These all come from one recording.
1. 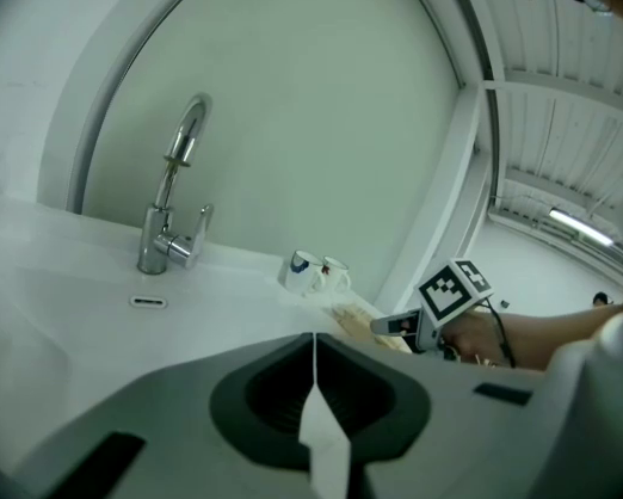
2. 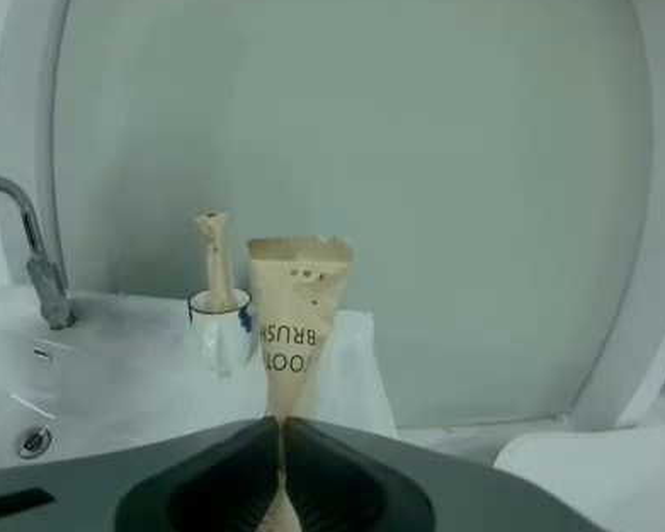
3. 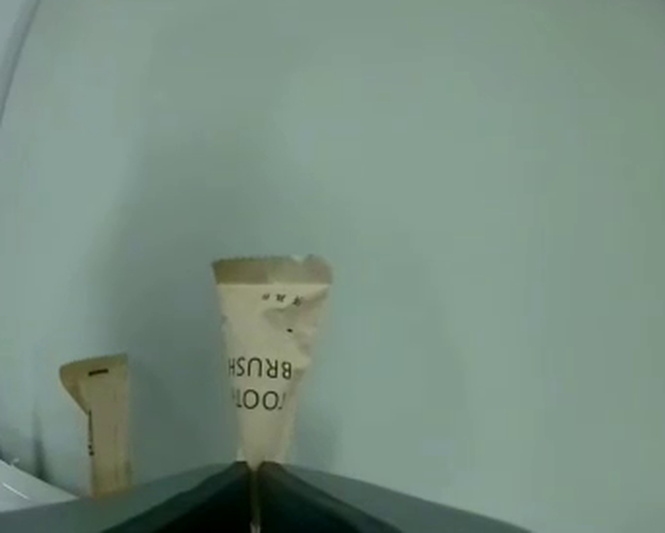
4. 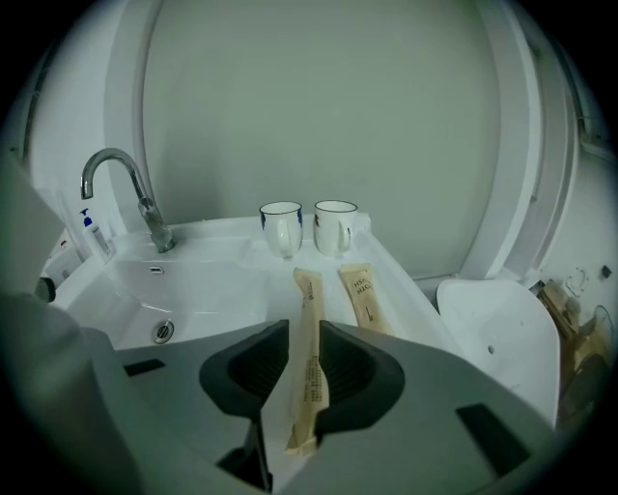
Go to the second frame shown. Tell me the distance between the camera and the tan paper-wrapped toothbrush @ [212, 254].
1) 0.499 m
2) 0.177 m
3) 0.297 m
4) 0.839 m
3) 0.297 m
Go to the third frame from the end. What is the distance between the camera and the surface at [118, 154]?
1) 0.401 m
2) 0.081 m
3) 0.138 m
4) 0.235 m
1) 0.401 m
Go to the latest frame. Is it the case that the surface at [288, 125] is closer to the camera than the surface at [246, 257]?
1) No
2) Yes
1) No
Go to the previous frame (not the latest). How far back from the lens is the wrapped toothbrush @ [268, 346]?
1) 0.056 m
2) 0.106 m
2) 0.106 m
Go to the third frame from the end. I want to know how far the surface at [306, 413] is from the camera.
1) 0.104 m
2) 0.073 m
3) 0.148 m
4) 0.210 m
1) 0.104 m
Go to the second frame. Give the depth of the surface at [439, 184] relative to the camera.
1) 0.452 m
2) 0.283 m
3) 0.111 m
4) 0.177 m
1) 0.452 m
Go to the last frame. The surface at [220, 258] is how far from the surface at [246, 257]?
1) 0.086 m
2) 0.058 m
2) 0.058 m
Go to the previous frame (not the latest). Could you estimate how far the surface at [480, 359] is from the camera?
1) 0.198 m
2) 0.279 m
2) 0.279 m
